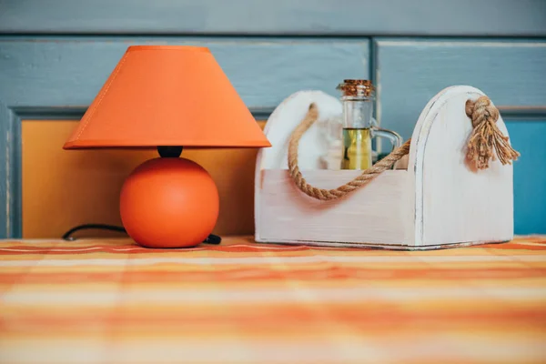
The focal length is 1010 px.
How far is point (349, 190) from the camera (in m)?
1.18
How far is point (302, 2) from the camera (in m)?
1.45
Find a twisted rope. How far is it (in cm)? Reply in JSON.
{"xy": [474, 151], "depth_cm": 118.8}
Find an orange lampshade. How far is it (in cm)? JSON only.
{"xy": [167, 104], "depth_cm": 116.7}
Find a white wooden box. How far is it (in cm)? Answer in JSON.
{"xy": [391, 195], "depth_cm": 117.2}
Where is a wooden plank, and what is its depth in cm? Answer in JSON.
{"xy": [458, 179], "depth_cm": 119.2}
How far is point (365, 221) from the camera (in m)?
1.19
